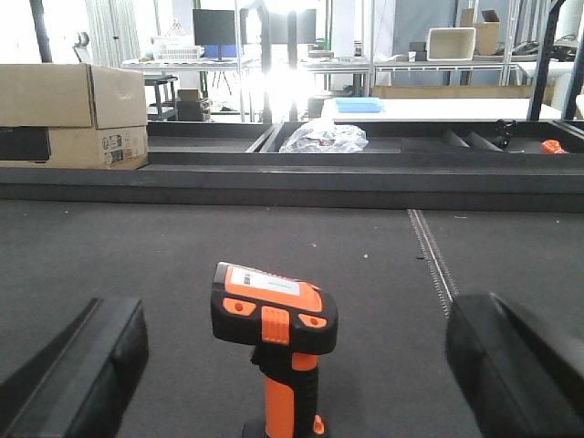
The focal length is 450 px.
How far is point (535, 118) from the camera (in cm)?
188.0
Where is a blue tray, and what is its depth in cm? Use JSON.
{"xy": [359, 105], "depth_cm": 225.5}
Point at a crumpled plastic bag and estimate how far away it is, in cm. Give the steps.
Location: (321, 137)
Endpoints: (291, 135), (365, 135)
Size in pixels = 365 - 291 = 74 px
Physical size: about 27.2 cm
Depth = focal length * physical size / size in pixels = 450 * 27.2 / 74 = 165.4 cm
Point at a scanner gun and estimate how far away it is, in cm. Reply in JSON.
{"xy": [273, 328], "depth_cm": 33.0}
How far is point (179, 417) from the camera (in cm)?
45.2
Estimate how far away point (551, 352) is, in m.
0.08
